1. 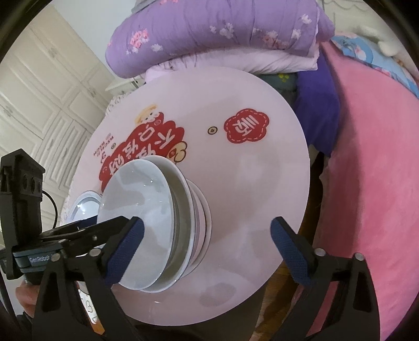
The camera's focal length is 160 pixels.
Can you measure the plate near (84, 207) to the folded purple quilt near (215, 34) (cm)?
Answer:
around 61.7 cm
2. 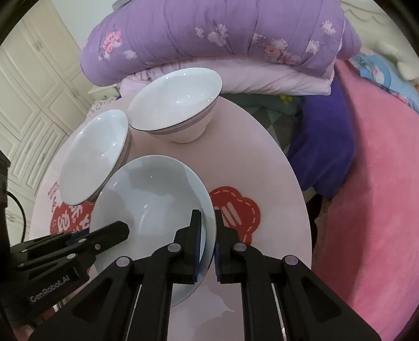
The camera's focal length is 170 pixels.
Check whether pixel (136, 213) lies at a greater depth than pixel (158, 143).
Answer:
no
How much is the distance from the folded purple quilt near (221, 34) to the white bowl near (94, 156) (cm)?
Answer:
around 36.7 cm
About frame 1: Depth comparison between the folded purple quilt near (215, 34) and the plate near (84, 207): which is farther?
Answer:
the folded purple quilt
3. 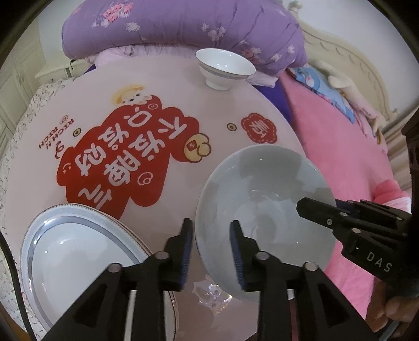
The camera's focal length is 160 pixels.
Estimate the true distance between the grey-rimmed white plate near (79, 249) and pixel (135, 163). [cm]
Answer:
around 15.0 cm
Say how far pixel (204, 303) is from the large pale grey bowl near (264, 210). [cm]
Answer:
around 13.7 cm
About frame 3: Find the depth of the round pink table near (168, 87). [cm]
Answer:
around 32.1 cm
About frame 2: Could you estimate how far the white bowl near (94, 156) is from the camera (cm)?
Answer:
around 19.2 cm
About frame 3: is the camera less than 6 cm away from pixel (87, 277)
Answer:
no
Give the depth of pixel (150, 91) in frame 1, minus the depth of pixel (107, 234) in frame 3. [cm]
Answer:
25.2 cm
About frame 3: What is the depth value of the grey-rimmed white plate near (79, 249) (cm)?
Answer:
around 13.9 cm
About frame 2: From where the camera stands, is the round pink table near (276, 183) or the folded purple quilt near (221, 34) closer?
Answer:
the round pink table
